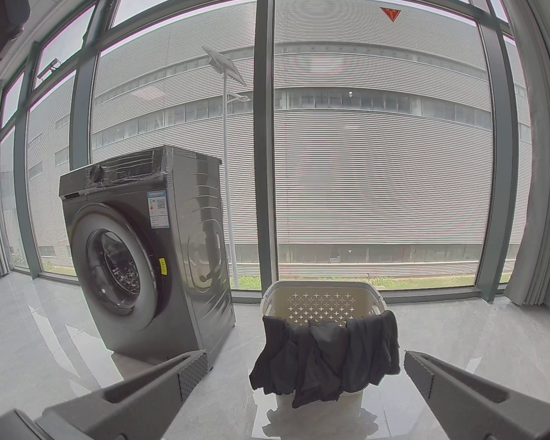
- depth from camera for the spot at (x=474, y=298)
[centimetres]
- 98.4 centimetres.
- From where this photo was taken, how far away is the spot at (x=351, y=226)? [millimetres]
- 1158 millimetres.
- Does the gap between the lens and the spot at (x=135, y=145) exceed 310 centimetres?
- No.
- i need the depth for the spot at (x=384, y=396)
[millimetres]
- 509 millimetres.
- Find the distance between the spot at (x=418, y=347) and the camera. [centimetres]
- 70.4 centimetres.
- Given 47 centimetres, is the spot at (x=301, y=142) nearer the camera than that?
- No.
